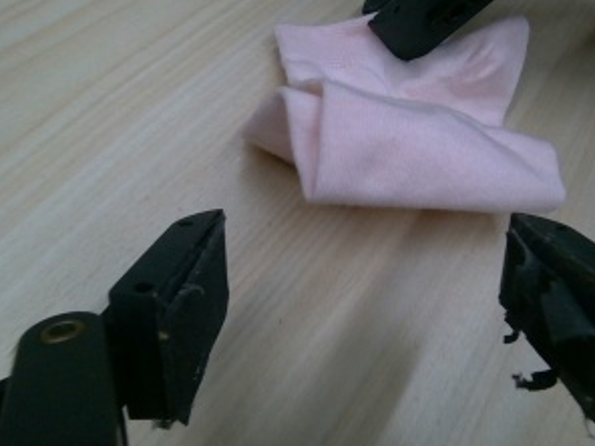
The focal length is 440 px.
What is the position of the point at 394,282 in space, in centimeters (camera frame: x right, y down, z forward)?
(3.0, 1.8, 13.3)

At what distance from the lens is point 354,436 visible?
0.113 metres

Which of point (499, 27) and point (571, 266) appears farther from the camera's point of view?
point (499, 27)

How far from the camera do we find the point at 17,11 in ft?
0.516

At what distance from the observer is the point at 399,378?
4.76 inches

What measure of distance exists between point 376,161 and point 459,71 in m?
0.075

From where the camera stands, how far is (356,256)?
135 mm

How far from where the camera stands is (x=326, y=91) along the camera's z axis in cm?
11.7

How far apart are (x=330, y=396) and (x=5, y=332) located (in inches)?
3.32

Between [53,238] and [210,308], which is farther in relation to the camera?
[53,238]

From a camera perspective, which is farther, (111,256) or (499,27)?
(499,27)

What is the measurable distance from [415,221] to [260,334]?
6.2 centimetres

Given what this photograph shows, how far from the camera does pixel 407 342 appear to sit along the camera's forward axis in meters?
0.125

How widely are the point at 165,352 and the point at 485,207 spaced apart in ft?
0.317

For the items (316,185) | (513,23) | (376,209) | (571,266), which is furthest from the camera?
(513,23)

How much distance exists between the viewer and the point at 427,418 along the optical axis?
11.7cm

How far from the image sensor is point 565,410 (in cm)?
12.3

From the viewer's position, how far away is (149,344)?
0.221ft

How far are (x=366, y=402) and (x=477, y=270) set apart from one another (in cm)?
5.6

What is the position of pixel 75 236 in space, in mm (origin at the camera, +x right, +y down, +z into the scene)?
(-62, 4, 126)

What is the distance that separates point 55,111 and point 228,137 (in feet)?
0.177

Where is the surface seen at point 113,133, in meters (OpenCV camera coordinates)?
(-0.058, -0.028, 0.142)

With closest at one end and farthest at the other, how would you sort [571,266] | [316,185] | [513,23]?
[571,266] → [316,185] → [513,23]
